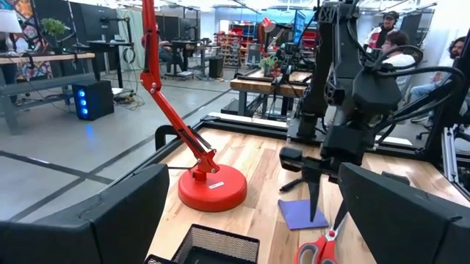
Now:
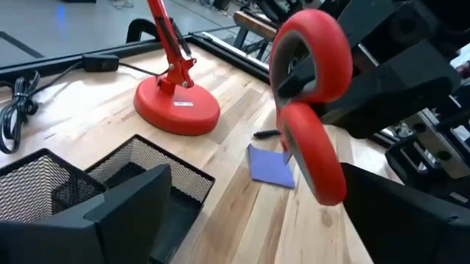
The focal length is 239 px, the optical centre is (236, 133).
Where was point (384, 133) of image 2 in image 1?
[395, 144]
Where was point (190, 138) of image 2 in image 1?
[230, 211]
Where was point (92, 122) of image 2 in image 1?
hidden
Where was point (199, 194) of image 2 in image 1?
[251, 256]
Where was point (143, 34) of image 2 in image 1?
[167, 136]
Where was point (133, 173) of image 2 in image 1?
[198, 254]
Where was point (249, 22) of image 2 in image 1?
[245, 85]
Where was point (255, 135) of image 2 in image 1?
[281, 190]
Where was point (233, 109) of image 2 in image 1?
[256, 173]
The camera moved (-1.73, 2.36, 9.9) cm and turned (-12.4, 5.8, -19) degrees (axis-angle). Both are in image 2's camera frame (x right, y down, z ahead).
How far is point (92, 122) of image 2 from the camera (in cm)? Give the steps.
Same point in image 1: hidden, so can't triangulate
Estimated depth ≈ 33.0 cm
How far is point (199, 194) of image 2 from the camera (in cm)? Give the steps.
Same point in image 1: (251, 256)
Lens distortion: small
Corrected for the turn = (251, 256) rotated by (12.4, -5.8, 19) degrees = (197, 192)
Parallax in x = 197 − 199 = -2 px, too small to triangulate
Estimated depth ≈ 27.6 cm
